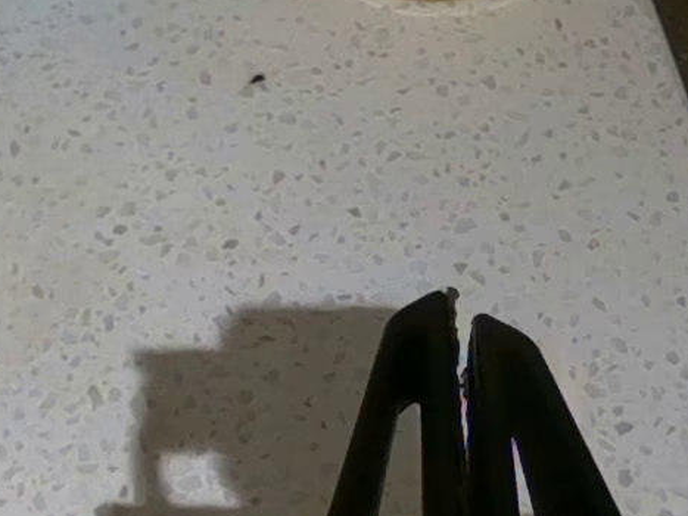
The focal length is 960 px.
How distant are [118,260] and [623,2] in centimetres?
17.0

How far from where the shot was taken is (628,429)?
24.4 centimetres

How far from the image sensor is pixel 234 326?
0.839 ft

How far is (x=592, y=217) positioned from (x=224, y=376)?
0.362 ft

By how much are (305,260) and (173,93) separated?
66 millimetres

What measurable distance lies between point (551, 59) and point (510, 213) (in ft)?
0.175

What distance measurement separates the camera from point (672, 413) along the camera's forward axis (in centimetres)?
24.6

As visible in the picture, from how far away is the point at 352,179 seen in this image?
27.5cm

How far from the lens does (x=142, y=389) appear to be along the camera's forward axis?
0.815ft

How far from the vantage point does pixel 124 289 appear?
0.260 meters

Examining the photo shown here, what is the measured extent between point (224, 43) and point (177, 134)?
0.109 feet

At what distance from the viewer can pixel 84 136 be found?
0.920 ft

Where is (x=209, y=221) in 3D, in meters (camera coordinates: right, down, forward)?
(-0.037, -0.009, 0.268)

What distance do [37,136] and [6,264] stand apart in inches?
1.58

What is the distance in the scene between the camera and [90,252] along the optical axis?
0.869ft

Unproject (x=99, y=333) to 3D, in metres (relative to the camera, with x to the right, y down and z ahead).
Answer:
(-0.064, 0.020, 0.255)

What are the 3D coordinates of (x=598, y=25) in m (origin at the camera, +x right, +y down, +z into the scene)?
(0.077, -0.069, 0.299)

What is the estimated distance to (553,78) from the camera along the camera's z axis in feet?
0.951
